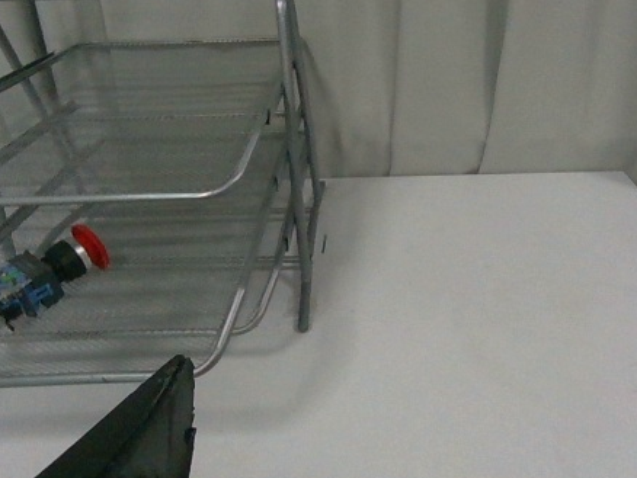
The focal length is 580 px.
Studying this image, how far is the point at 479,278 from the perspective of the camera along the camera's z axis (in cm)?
55.7

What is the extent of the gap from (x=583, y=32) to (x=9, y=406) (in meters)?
0.666

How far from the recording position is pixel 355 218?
669 mm

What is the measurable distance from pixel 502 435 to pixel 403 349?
11.1 cm

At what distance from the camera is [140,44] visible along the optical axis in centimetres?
65.8

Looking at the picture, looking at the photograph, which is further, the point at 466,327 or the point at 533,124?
the point at 533,124

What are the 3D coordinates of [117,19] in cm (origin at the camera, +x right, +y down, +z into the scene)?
(-22.1, -24.3, 64.9)

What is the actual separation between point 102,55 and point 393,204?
1.231 ft

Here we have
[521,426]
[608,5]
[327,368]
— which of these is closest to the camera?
[521,426]

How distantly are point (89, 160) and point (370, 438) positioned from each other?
0.442 meters

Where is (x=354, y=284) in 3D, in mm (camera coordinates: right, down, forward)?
(35, 44, 564)

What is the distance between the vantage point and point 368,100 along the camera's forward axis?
0.692m

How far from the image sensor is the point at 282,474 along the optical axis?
391mm

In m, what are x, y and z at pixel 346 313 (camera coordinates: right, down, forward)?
(0.026, 0.067, 0.529)

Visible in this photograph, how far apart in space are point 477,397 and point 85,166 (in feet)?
1.537

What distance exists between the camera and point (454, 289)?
546mm

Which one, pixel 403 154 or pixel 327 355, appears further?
pixel 403 154

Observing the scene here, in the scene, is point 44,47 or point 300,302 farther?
point 44,47

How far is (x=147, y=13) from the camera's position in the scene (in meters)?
0.641

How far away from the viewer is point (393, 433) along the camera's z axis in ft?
1.343

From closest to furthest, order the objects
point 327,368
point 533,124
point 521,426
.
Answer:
point 521,426 < point 327,368 < point 533,124

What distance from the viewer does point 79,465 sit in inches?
2.96

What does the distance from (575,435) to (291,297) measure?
0.891ft
